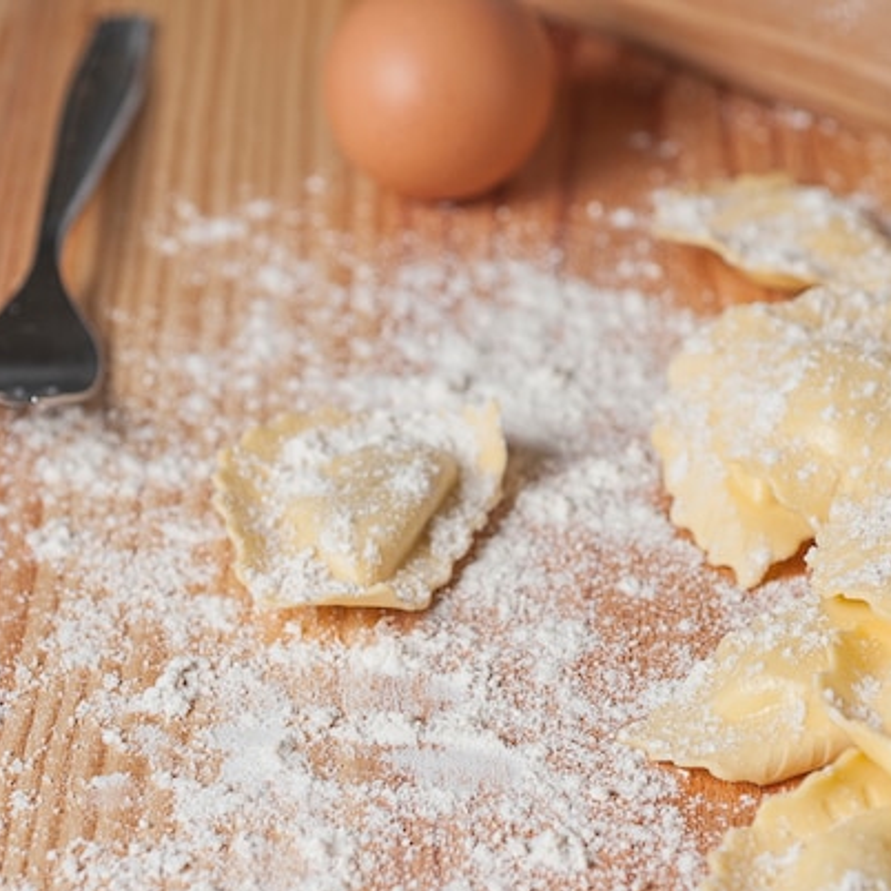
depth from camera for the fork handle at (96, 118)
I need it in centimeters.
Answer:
About 56.5 centimeters.
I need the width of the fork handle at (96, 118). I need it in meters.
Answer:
Around 0.014 meters, I'd say.
